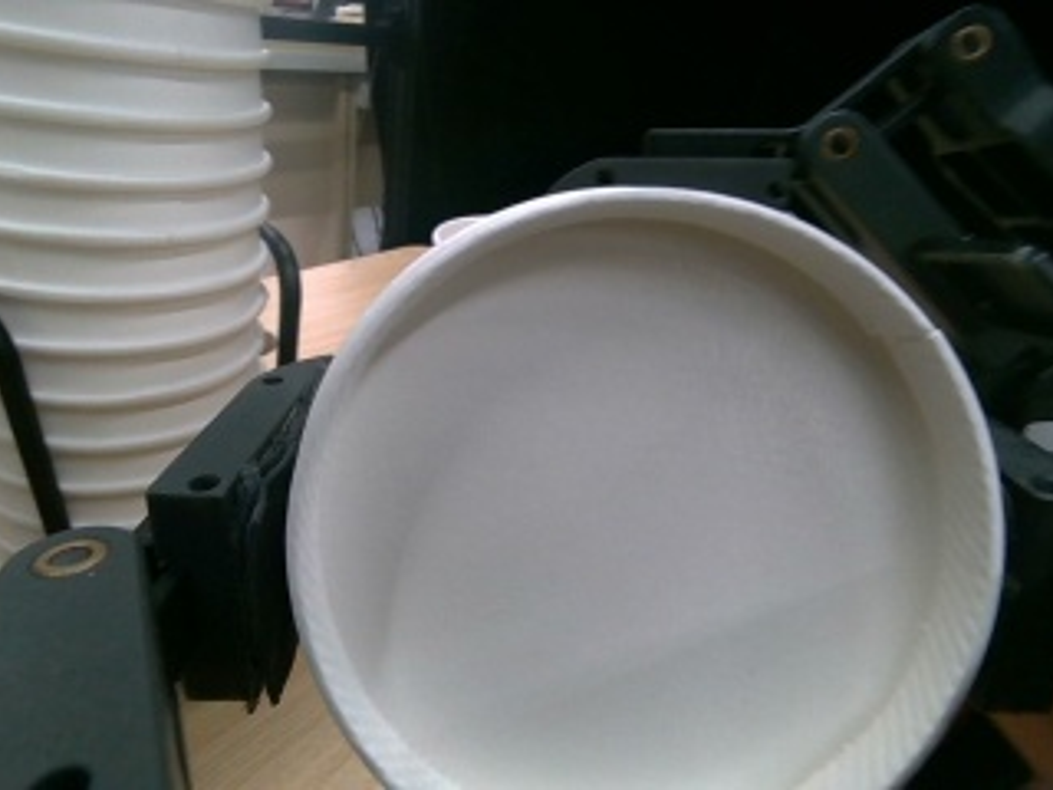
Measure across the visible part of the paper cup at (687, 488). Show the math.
Real size: about 7.4 cm
Endpoints: (294, 488), (998, 488)
Size in pixels = 998 - 294 = 704 px
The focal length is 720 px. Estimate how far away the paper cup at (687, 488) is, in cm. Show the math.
Distance = focal length * real size / size in pixels = 720 * 7.4 / 704 = 7.6 cm
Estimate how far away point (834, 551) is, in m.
0.08
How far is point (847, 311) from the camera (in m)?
0.08
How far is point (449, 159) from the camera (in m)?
1.40
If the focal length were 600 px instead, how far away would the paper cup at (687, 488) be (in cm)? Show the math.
Distance = focal length * real size / size in pixels = 600 * 7.4 / 704 = 6.3 cm
